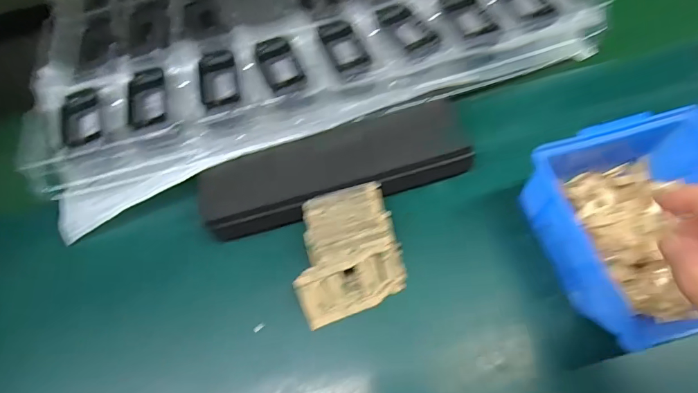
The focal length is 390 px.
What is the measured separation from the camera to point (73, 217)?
12.80 inches

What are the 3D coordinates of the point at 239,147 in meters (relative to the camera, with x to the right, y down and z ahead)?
(-0.093, -0.042, 0.327)

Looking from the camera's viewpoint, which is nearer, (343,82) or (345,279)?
(345,279)

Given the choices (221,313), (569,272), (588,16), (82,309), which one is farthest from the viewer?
(221,313)

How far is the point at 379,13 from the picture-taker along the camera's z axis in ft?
1.18

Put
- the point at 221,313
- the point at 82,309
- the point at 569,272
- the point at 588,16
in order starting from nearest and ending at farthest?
the point at 569,272, the point at 588,16, the point at 82,309, the point at 221,313

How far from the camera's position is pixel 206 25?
376 mm

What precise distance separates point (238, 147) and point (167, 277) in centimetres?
18.6

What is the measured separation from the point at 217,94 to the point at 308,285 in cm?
17.9

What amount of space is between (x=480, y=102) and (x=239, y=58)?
225mm

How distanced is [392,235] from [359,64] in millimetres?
151

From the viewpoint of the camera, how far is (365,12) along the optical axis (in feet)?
1.18

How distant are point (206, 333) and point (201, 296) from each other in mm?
41

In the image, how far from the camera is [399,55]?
335mm

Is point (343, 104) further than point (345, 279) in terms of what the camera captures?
Yes

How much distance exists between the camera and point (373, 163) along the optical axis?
314 millimetres

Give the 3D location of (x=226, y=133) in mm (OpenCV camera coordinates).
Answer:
(-103, -52, 323)

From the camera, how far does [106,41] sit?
36.3 centimetres

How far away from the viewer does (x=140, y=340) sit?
0.39 m

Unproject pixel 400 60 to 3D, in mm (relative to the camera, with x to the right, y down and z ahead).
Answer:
(44, -117, 334)

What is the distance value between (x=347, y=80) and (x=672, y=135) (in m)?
0.24

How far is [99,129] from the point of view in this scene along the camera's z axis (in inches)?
12.84

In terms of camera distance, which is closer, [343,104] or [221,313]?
[343,104]
